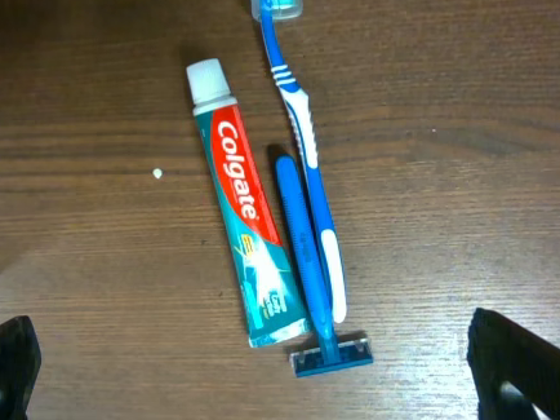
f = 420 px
**Up or down: which image direction moves the gripper away from the toothbrush at pixel (283, 4)?**
down

**To bring the blue razor at pixel (334, 356) over to the toothbrush at pixel (283, 4), does the robot need to move it down or up in the image?**
up

**Direction in the image for moving the toothbrush at pixel (283, 4) to the toothpaste tube at pixel (274, 305)? Answer up or down.**
down

**gripper left or right of the toothbrush at pixel (283, 4)?**
left

**Spatially speaking, is the blue razor at pixel (334, 356) on the right-hand side of the gripper? (Y/N)**
Y

